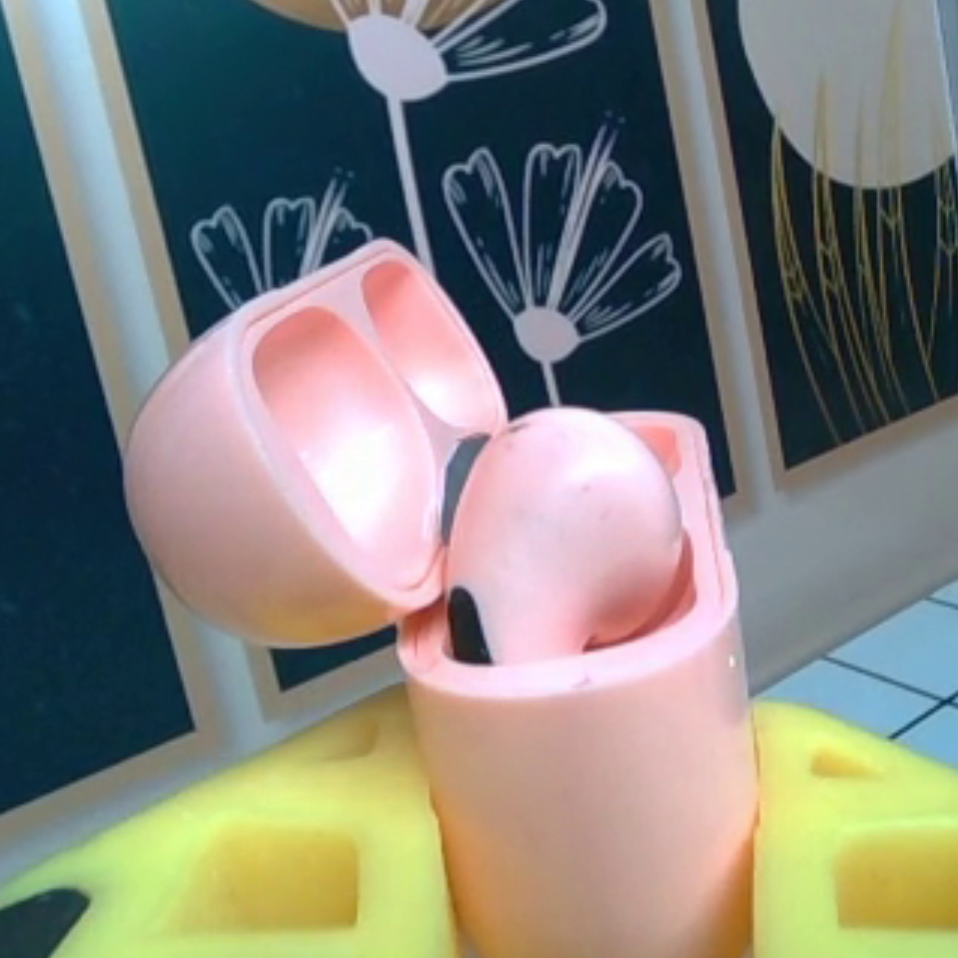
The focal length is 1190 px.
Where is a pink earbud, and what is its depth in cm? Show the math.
Position in the image: (569, 545)
Opposite edges: (446, 560), (676, 503)
Size in the image = sqrt((676 - 446)^2 + (560 - 503)^2) = 237 px
True size: about 1.5 cm
Depth = focal length * true size / size in the image = 1190 * 1.5 / 237 = 7.5 cm
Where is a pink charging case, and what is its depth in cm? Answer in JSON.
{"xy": [575, 806], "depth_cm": 6.6}
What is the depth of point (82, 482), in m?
0.535
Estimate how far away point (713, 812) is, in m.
0.069
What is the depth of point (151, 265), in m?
0.549
